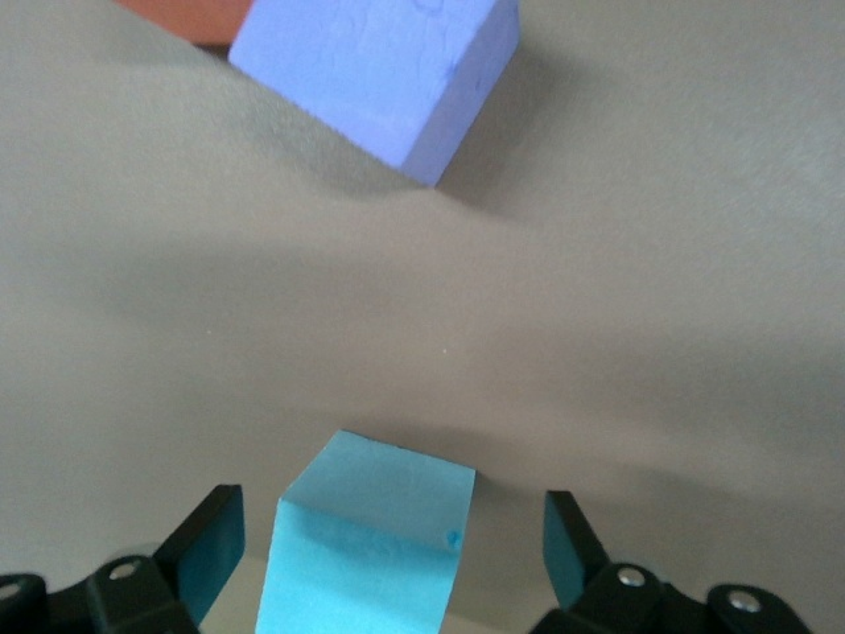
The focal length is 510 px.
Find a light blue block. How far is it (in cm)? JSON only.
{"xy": [371, 522], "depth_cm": 16.6}
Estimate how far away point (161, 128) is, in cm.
21.1
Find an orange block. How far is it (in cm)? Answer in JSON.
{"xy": [198, 20], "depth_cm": 17.2}
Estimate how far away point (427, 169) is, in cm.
16.8
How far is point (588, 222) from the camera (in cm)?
18.7
